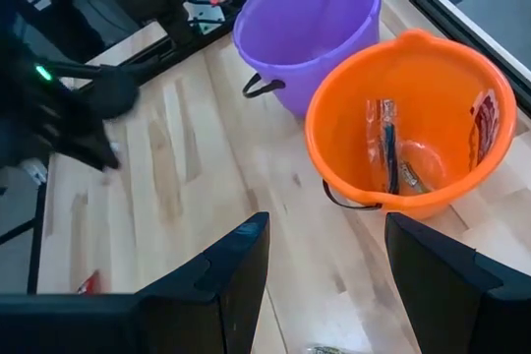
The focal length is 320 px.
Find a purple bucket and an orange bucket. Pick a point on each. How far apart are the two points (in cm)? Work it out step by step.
Purple bucket: at (301, 39), depth ≈ 47.4 cm
Orange bucket: at (410, 117), depth ≈ 35.7 cm
Gap in the image plane ≈ 18.4 cm
Depth gap = 47.4 − 35.7 = 11.7 cm
Total distance = √(gap in the image plane² + depth gap²) = √(18.4² + 11.7²) = 21.8 cm
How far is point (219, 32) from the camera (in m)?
0.62
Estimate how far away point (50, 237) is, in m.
0.53
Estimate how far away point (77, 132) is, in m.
0.34
